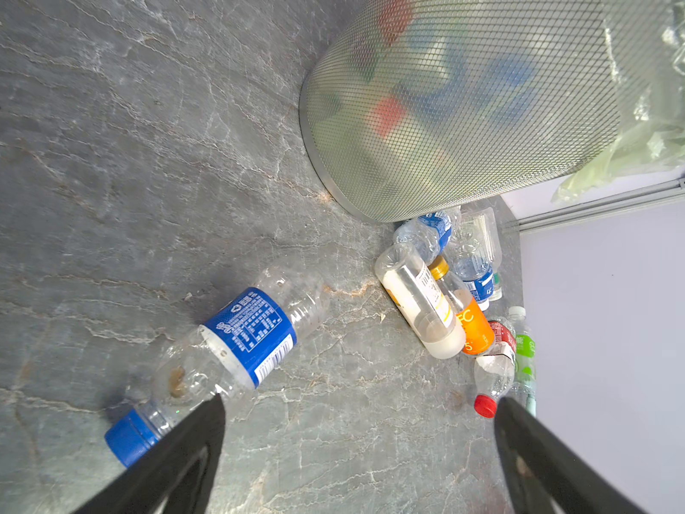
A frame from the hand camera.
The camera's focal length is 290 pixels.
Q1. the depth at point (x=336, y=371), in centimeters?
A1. I'd say 30.9 cm.

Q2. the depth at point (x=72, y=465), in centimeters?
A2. I'd say 17.3 cm.

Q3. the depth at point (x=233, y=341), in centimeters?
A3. I'd say 19.1 cm.

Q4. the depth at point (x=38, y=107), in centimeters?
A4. I'd say 18.7 cm.

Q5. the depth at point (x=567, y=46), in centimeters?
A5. I'd say 16.1 cm.

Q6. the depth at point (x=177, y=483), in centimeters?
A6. I'd say 7.8 cm.

